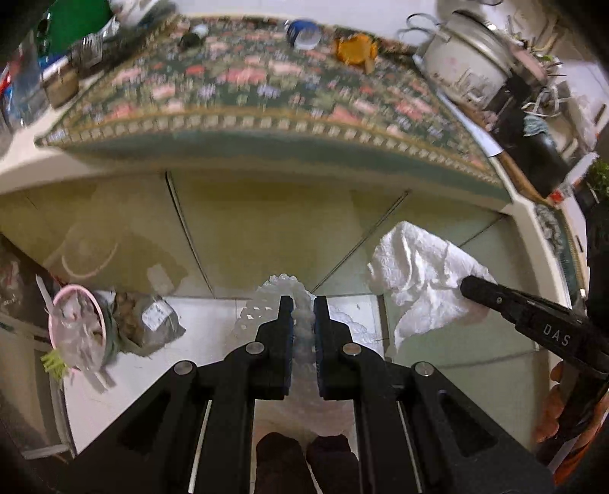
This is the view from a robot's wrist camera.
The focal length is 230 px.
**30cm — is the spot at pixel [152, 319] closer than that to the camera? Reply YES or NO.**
NO.

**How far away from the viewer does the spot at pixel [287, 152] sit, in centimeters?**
21cm.

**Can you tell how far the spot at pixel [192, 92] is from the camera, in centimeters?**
21cm.

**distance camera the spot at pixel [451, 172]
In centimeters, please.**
26cm.

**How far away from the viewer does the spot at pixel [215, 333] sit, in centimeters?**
78cm.

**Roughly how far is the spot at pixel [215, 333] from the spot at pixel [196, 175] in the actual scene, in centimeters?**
70cm.

